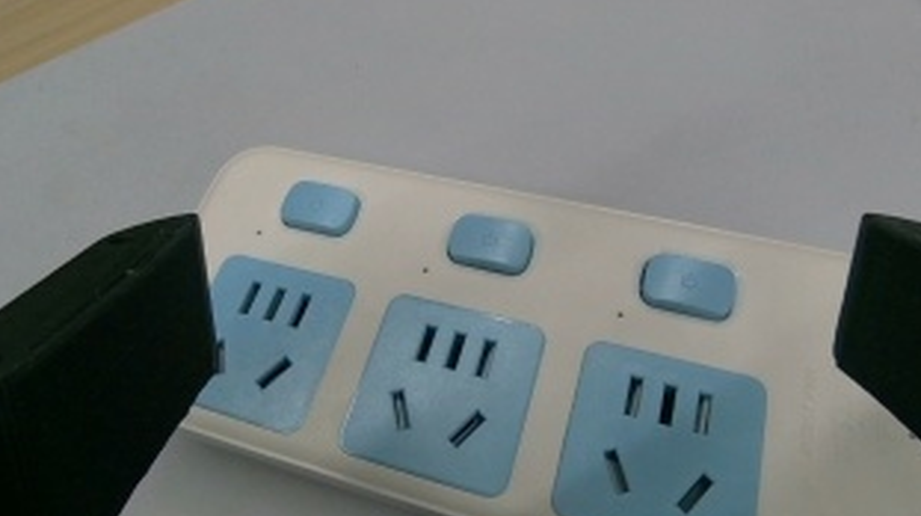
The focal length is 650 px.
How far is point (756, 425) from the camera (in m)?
0.116
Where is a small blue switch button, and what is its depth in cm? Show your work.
Location: (493, 241)
Edges: (450, 234), (531, 252)
Size in the image = √((531 − 450)² + (252 − 234)²) = 83 px
True size ≈ 1.8 cm
Distance = focal length × true size ÷ size in the image = 650 × 1.8 ÷ 83 = 14.1 cm
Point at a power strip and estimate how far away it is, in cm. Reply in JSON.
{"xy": [531, 363], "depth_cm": 12.7}
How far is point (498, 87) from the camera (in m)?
0.203
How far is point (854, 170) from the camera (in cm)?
17.2
